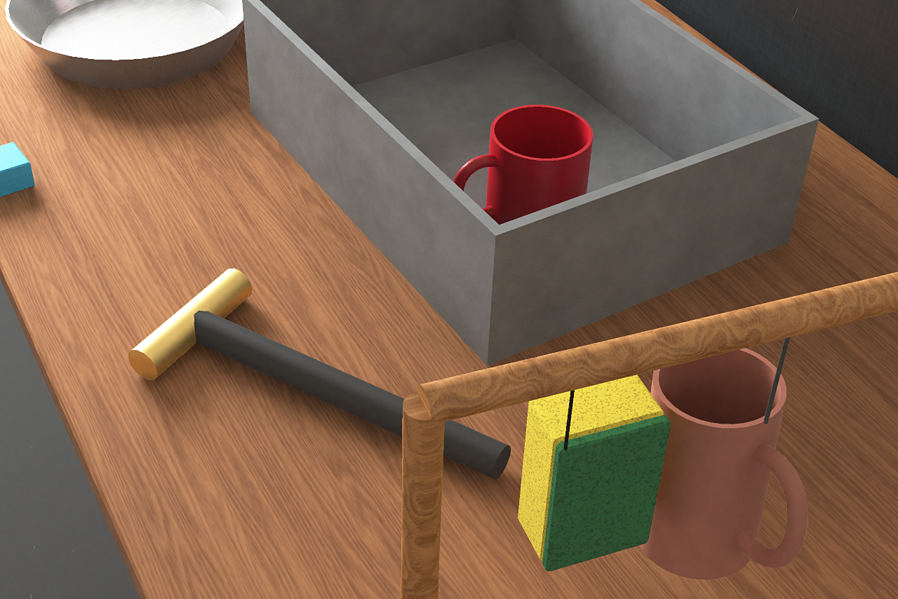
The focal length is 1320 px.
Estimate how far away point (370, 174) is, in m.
1.038
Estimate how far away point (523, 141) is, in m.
1.094
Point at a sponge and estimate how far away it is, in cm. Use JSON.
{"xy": [593, 471], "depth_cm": 62.4}
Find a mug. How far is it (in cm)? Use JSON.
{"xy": [531, 176], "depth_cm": 102.5}
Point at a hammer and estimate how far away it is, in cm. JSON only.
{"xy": [295, 369], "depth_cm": 92.8}
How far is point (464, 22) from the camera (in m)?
1.292
